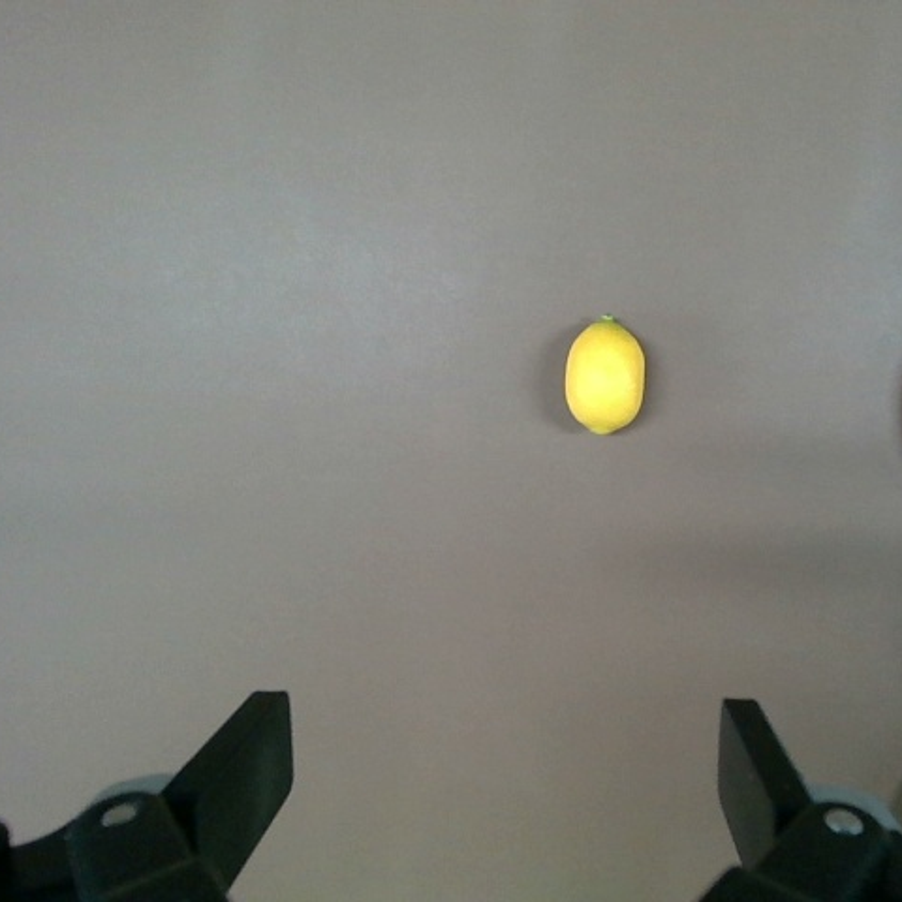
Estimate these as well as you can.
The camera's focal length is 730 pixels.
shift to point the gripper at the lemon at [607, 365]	0.051 m right, 0.099 m up
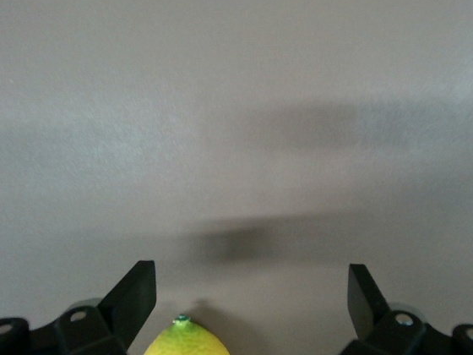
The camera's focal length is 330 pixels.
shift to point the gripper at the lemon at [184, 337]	0.042 m left, 0.047 m down
